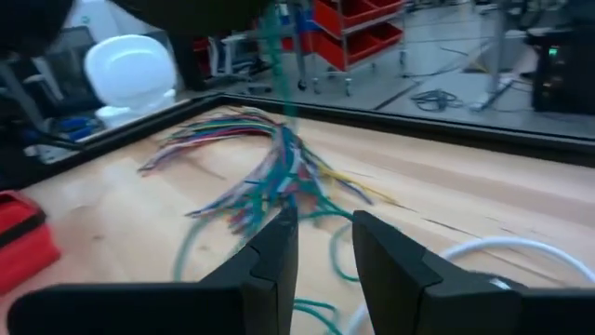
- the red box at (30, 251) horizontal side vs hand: left
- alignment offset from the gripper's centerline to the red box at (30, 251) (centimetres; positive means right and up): [-24.7, -10.5]
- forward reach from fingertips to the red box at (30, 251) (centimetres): 12.4
